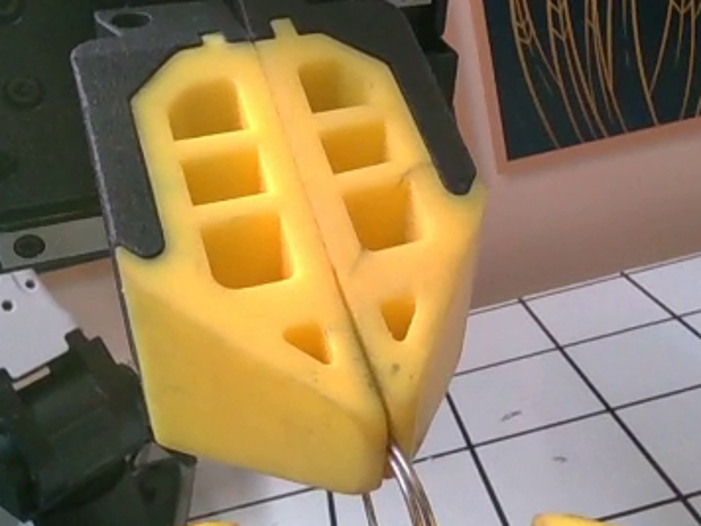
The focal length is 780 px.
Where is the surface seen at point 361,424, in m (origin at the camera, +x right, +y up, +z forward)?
(0.001, -0.019, 0.090)

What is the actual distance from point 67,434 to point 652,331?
0.440 metres

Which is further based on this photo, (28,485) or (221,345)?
(28,485)

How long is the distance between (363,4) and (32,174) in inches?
2.61

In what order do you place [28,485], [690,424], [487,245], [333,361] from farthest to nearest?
[487,245]
[690,424]
[28,485]
[333,361]

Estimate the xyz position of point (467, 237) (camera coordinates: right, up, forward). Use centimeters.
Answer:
(1.6, 0.3, 10.5)

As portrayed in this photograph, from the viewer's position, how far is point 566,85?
0.742m

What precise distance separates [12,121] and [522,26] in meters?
0.657

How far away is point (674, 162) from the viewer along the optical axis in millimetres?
775

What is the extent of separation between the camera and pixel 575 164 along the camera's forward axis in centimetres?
76.6

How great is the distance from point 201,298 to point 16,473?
0.372 meters

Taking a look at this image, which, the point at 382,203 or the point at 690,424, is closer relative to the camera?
the point at 382,203

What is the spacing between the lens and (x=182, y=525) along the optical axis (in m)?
0.516

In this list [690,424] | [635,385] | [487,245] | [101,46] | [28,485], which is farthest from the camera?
[487,245]

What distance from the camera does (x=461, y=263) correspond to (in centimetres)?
10.3

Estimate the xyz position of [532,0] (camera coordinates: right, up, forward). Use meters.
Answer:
(0.168, 0.241, 0.715)

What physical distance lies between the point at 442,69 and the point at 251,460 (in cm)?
9.7

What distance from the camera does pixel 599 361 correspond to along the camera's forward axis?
0.591 metres

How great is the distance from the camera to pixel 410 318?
0.325ft

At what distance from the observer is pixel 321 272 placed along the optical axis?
9.8 centimetres

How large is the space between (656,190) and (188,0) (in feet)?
2.403

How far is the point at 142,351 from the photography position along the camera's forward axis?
99 millimetres

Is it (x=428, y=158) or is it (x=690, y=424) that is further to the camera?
(x=690, y=424)
